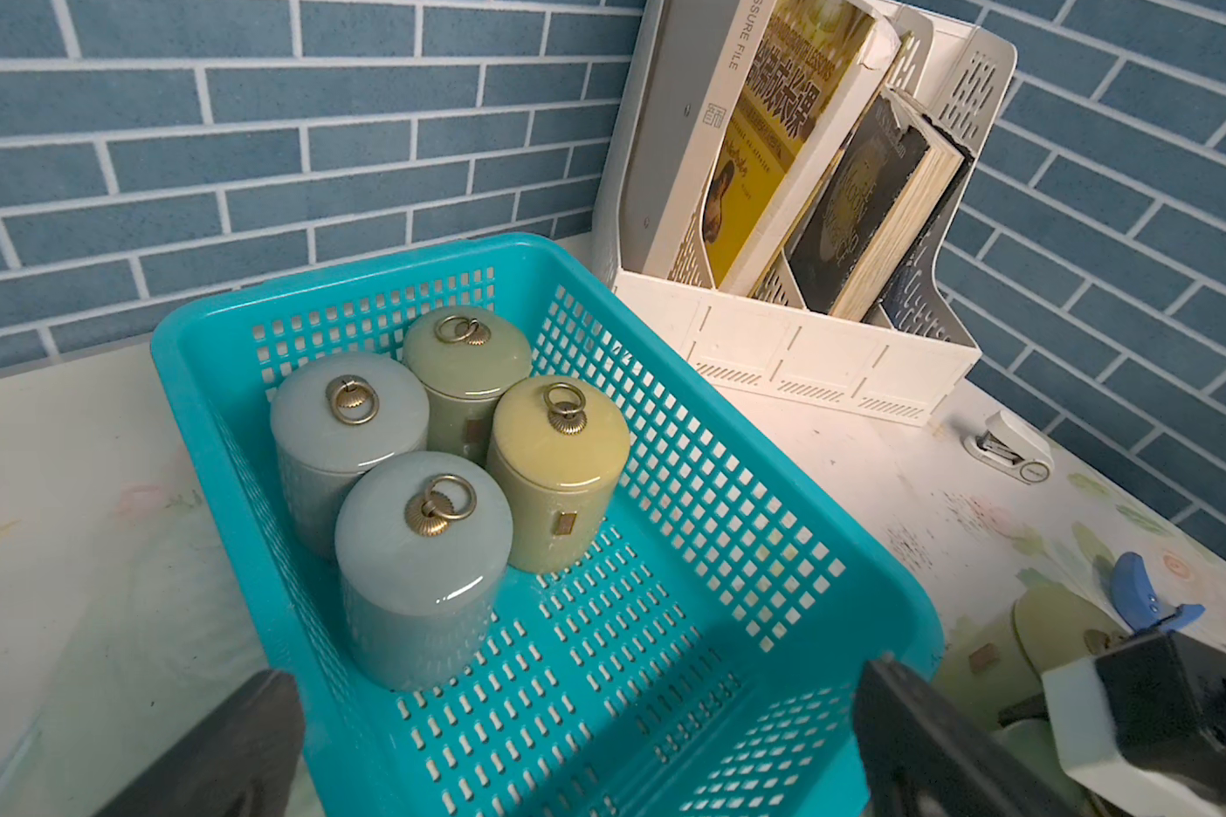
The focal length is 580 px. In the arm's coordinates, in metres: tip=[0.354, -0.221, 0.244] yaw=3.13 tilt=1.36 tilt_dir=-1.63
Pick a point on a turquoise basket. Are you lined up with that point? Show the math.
Turquoise basket: at (650, 699)
Going straight down, the gripper lands: below the picture
Gap right in the picture ≈ 0.096 m
Gap up in the picture ≈ 0.093 m
Picture right, in the arm's axes = (cos(yaw), sin(yaw)) = (cos(3.13), sin(3.13)) = (-1.000, 0.012)
Picture up, in the arm's axes = (-sin(yaw), cos(yaw)) = (-0.012, -1.000)
Move = gap right × picture right + gap up × picture up = 0.096 × (-1.000, 0.012) + 0.093 × (-0.012, -1.000) = (-0.097, -0.092) m
New position = tip + move = (0.354, -0.221) + (-0.097, -0.092) = (0.257, -0.313) m
Length of the move = √((-0.097)² + (-0.092)²) = 0.134 m
Lined up (within 0.02 m)? 0.134 ≥ 0.02, so no
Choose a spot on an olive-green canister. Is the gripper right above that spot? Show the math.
Olive-green canister: at (464, 346)
Going straight down, the gripper lands: below the picture
Gap right in the picture ≈ -0.038 m
Gap up in the picture ≈ 0.232 m
Picture right, in the arm's axes = (cos(yaw), sin(yaw)) = (cos(3.13), sin(3.13)) = (-1.000, 0.012)
Picture up, in the arm's axes = (-sin(yaw), cos(yaw)) = (-0.012, -1.000)
Move = gap right × picture right + gap up × picture up = -0.038 × (-1.000, 0.012) + 0.232 × (-0.012, -1.000) = (0.035, -0.232) m
New position = tip + move = (0.354, -0.221) + (0.035, -0.232) = (0.389, -0.453) m
Length of the move = √(0.035² + (-0.232)²) = 0.235 m
Lined up (within 0.02 m)? 0.235 ≥ 0.02, so no
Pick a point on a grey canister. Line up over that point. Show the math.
Grey canister: at (347, 411)
Going straight down, the gripper lands: below the picture
Gap right in the picture ≈ -0.089 m
Gap up in the picture ≈ 0.172 m
Picture right, in the arm's axes = (cos(yaw), sin(yaw)) = (cos(3.13), sin(3.13)) = (-1.000, 0.012)
Picture up, in the arm's axes = (-sin(yaw), cos(yaw)) = (-0.012, -1.000)
Move = gap right × picture right + gap up × picture up = -0.089 × (-1.000, 0.012) + 0.172 × (-0.012, -1.000) = (0.087, -0.173) m
New position = tip + move = (0.354, -0.221) + (0.087, -0.173) = (0.441, -0.394) m
Length of the move = √(0.087² + (-0.173)²) = 0.194 m
Lined up before the move (within 0.02 m)? 0.194 ≥ 0.02, so no
